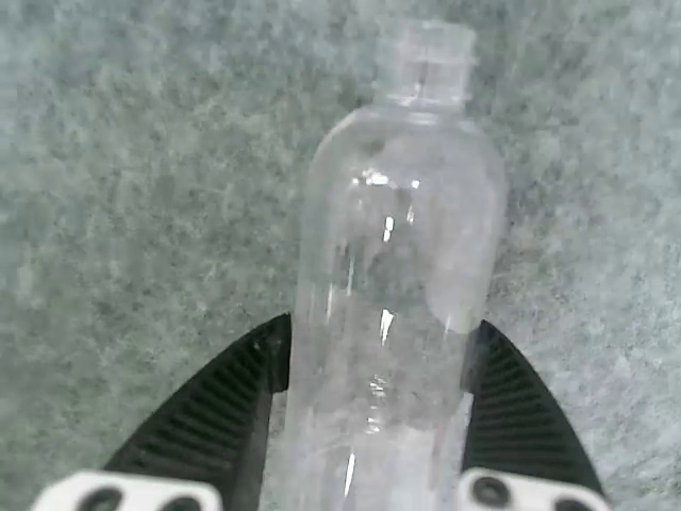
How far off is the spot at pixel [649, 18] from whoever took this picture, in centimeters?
Approximately 13.0 centimeters.
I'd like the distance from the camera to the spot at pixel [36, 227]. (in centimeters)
Approximately 11.3 centimeters.
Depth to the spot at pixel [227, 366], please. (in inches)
Approximately 4.2 inches.
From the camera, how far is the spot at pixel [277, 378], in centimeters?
Approximately 11.3 centimeters.
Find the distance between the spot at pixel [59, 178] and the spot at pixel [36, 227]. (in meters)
Approximately 0.013 meters.
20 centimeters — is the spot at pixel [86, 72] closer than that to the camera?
Yep.
